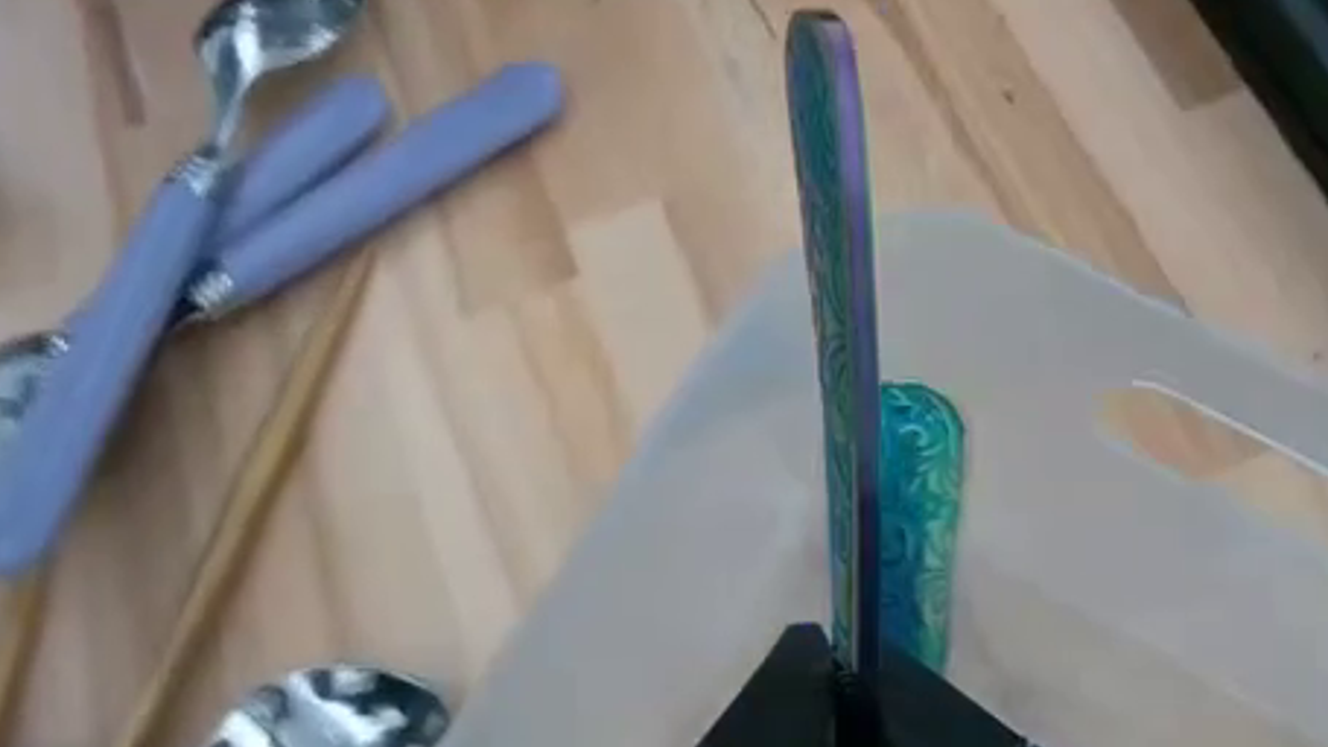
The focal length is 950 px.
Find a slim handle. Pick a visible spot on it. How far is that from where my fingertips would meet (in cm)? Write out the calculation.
Where the fingertips would meet: pixel (854, 658), depth: about 10.9 cm
Slim handle: pixel (42, 468), depth: about 17.5 cm
Forward = object depth - fingertip depth = 17.5 - 10.9 = 6.6 cm
Right of the fingertips: about -14.5 cm
Down from the fingertips: about -2.4 cm
Total distance = sqrt(forward^2 + right^2 + down^2) = sqrt(6.6^2 + (-14.5)^2 + (-2.4)^2) = 16.1 cm
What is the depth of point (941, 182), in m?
0.209
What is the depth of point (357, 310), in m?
0.207
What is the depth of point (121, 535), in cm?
19.4
